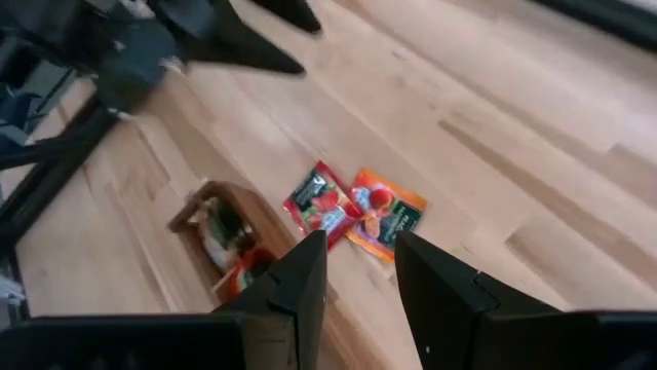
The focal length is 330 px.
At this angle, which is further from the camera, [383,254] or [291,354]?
[383,254]

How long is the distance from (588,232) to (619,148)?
69 mm

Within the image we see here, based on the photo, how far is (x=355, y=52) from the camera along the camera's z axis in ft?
1.228

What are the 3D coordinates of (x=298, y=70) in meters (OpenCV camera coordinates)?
(-0.026, -0.080, 0.231)

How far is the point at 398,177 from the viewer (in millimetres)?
317

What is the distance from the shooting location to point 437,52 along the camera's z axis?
0.333 meters

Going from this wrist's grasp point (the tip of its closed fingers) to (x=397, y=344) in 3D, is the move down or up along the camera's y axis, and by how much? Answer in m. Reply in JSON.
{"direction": "down", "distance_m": 0.115}

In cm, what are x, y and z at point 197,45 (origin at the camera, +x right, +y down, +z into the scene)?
(-7.6, -7.8, 18.4)

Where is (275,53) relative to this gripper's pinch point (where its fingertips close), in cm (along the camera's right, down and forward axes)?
(-4.9, -10.5, 10.8)

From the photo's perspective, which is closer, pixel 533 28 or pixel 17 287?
pixel 533 28

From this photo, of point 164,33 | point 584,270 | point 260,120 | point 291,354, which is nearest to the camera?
point 291,354

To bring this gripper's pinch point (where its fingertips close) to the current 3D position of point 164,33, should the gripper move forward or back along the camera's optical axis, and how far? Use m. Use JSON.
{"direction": "forward", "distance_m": 0.056}

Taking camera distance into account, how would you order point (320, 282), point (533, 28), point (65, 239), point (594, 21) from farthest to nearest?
point (65, 239) → point (533, 28) → point (594, 21) → point (320, 282)

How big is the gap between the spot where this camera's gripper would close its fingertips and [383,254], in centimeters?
20.1

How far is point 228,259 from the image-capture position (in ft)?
1.011

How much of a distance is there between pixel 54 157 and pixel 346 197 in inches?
19.06

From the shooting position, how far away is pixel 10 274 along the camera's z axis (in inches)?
20.95

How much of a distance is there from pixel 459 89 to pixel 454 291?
288 mm

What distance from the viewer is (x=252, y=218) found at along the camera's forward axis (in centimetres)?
31.2

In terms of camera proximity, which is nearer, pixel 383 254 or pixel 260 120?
pixel 383 254

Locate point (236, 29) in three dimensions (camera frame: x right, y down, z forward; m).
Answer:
(-0.059, -0.093, 0.197)

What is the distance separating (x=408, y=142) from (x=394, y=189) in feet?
0.160

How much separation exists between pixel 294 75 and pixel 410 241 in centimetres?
17.3

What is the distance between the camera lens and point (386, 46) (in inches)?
14.15

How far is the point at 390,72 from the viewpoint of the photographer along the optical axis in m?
0.350

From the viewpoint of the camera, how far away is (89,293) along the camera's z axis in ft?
1.499
